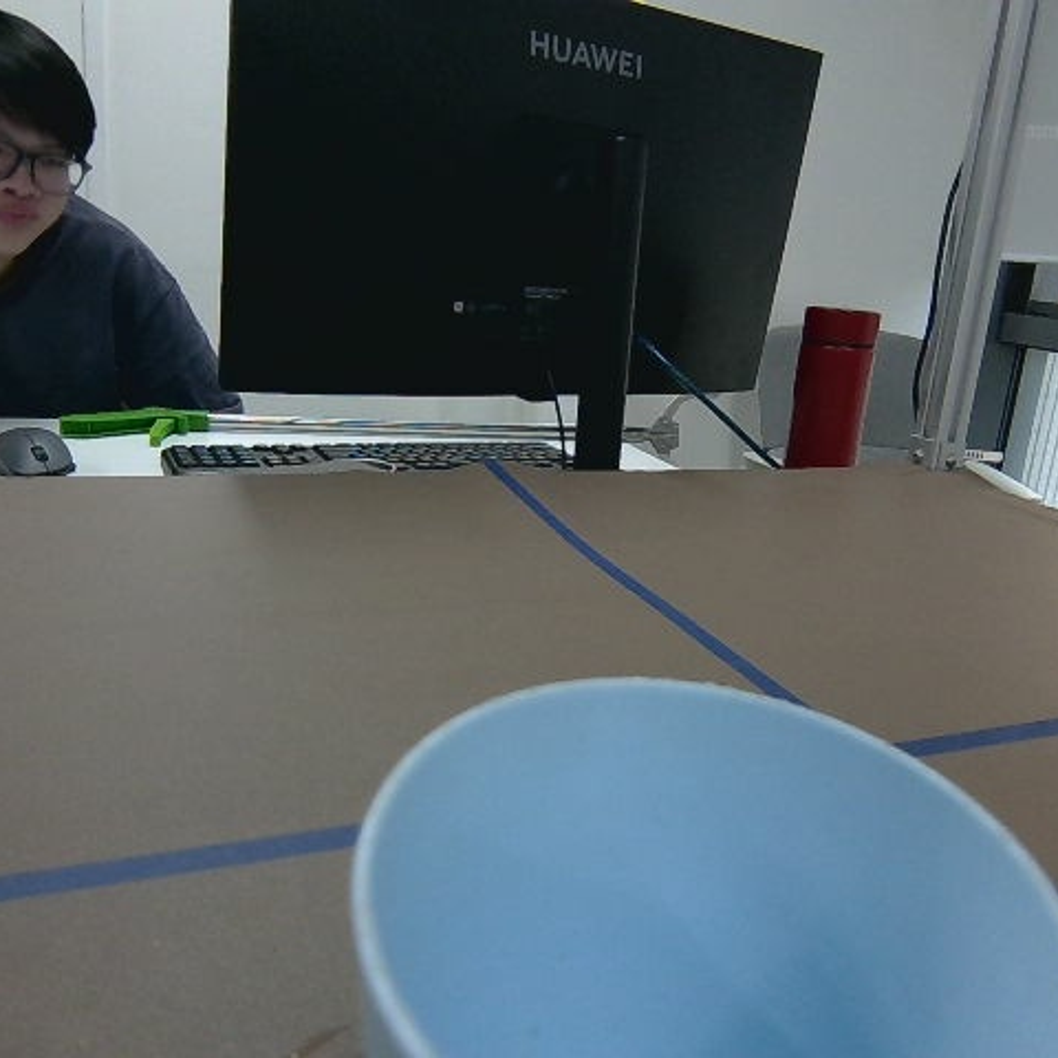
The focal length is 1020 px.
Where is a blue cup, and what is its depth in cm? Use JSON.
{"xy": [851, 942], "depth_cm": 17.0}
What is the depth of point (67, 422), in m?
1.105
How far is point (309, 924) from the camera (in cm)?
24.2
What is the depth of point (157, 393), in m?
1.233
